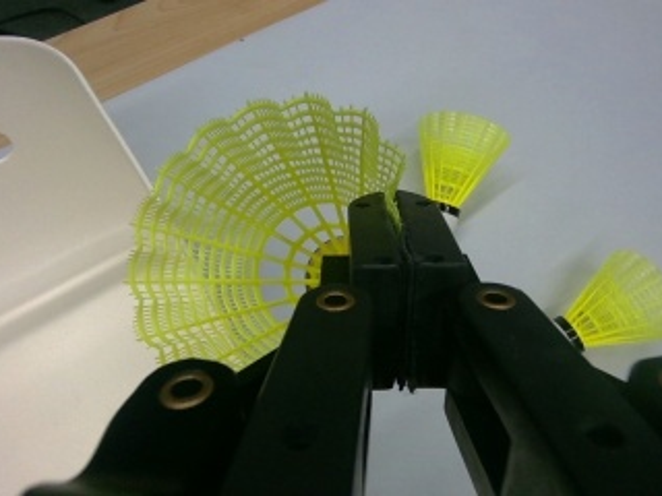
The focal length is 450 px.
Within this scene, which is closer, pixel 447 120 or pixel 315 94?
pixel 447 120

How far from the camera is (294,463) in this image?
50 mm

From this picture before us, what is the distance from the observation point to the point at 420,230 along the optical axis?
10.0 cm

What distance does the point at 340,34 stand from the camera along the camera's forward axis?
38.2 centimetres

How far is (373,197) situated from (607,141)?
31.7 cm

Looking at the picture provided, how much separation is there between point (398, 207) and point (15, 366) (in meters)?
0.27

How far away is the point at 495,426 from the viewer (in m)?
0.07

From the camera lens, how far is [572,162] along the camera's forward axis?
34.5 centimetres

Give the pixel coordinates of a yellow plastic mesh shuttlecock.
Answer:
[249,249]

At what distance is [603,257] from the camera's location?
318 mm

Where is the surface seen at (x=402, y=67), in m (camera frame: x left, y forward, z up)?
(-0.060, 0.372, 0.151)

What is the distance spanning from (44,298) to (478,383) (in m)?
0.30

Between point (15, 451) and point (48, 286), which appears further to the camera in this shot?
point (48, 286)

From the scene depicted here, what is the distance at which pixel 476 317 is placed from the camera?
7.3cm

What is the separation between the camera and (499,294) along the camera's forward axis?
0.08m

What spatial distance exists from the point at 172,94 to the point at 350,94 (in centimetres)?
13.8

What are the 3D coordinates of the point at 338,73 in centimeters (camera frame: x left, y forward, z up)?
(-0.6, 36.7, 14.3)

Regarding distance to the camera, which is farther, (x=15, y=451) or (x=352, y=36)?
(x=352, y=36)
